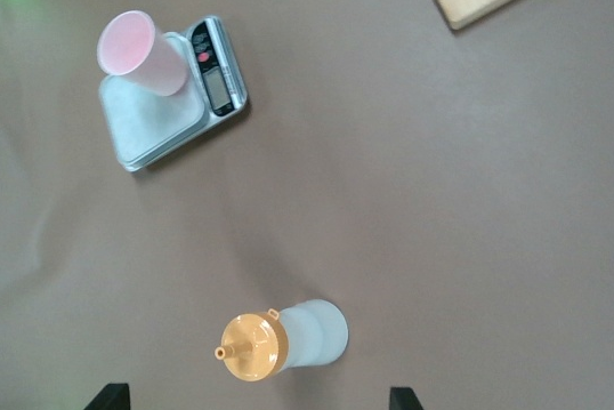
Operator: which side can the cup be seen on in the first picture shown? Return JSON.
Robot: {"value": "left"}
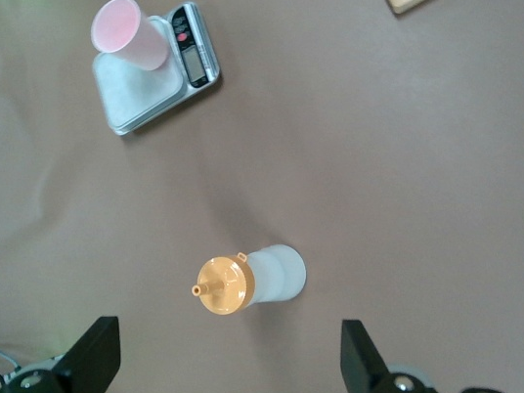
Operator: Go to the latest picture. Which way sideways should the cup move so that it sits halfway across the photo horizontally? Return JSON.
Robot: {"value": "right"}
